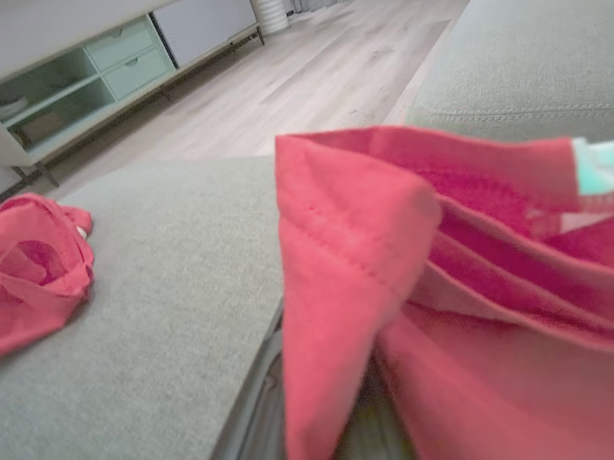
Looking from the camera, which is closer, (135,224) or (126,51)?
(135,224)

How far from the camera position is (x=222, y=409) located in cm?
14.2

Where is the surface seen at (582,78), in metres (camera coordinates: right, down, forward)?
(0.274, -0.151, 0.336)

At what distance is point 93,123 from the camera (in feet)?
5.771

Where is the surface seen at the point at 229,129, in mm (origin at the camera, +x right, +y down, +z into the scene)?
(-340, -441, 1545)

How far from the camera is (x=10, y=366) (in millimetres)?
209

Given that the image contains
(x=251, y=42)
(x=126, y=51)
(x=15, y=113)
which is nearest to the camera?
(x=15, y=113)

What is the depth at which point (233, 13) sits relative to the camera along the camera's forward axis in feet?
7.916

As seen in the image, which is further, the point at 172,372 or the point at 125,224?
the point at 125,224

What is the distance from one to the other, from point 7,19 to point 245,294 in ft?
7.637

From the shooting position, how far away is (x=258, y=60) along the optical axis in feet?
7.874

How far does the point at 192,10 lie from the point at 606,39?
233.4 centimetres

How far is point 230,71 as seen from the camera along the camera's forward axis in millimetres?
2381

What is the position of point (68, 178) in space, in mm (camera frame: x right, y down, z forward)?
(-1191, -258, 1728)

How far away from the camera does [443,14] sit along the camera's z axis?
6.373 ft

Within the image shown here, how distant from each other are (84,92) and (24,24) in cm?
40.3

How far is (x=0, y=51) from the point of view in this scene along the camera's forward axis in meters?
1.677

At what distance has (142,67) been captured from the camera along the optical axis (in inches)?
76.30

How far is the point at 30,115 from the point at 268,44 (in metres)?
1.769

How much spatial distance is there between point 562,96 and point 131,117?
2.464m

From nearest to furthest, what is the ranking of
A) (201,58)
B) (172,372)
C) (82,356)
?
(172,372) → (82,356) → (201,58)

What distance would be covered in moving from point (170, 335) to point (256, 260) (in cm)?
6.4

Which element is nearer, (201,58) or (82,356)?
(82,356)
